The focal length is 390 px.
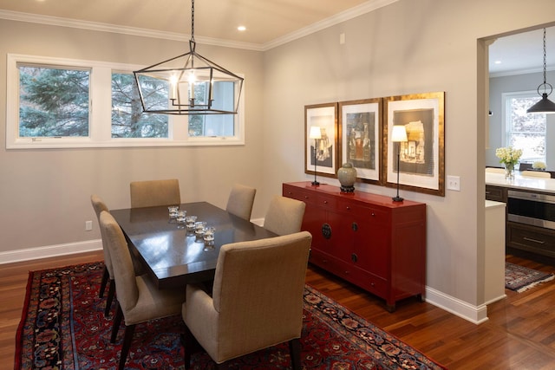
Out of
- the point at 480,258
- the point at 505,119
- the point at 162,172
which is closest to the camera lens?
the point at 480,258

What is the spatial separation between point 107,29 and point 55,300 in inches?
129

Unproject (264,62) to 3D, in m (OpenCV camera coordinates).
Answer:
(-0.21, -1.88, 6.01)

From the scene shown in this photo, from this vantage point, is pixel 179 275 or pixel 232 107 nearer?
pixel 179 275

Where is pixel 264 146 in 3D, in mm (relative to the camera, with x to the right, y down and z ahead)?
(-196, -596, 6105)

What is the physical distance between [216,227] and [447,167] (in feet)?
6.54

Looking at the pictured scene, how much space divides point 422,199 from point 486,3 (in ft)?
5.37

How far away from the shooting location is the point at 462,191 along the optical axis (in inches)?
126

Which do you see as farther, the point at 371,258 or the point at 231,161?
the point at 231,161

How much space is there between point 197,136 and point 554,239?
4644 millimetres

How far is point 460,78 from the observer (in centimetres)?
315

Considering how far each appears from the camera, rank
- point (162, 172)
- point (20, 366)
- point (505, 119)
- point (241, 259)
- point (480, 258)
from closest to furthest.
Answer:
point (241, 259), point (20, 366), point (480, 258), point (162, 172), point (505, 119)

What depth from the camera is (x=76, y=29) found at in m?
4.72

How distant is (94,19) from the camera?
4.61 meters

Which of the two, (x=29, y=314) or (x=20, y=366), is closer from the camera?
(x=20, y=366)

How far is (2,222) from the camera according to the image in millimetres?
4535

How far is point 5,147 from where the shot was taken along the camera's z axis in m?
4.48

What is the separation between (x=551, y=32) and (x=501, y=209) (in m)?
3.25

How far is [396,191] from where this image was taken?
377 centimetres

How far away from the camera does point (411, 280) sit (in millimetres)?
3430

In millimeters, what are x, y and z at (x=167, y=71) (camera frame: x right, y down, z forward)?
(-743, -769, 2646)

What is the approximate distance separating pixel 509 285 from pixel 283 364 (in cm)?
264

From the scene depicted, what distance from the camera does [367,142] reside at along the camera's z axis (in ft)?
13.4
